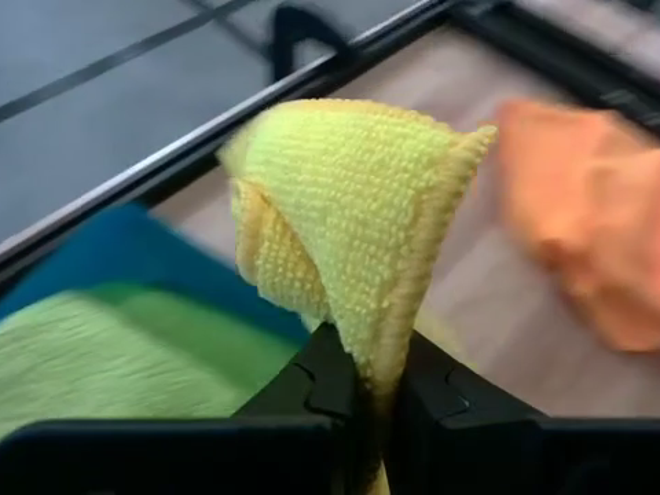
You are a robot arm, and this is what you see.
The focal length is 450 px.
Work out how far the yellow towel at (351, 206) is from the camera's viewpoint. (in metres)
0.08 m
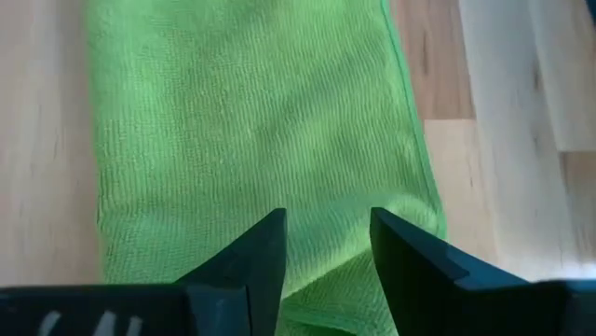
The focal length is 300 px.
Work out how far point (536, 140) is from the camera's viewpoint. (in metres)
0.16 m
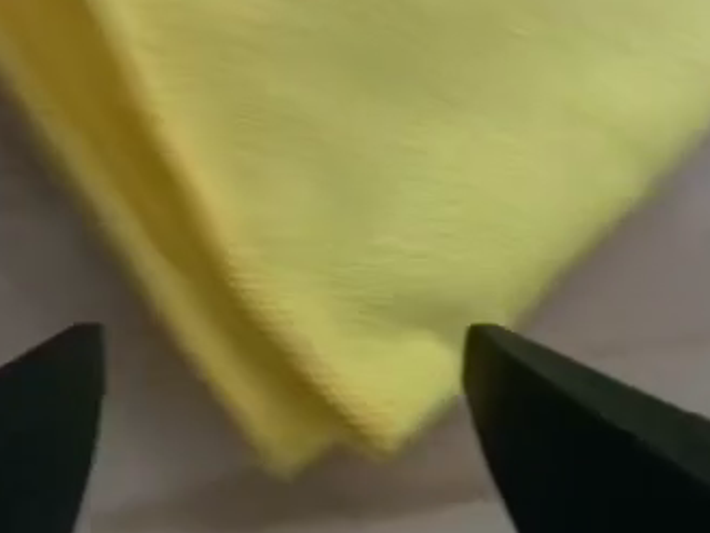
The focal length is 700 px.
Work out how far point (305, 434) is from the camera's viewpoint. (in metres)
0.15 m
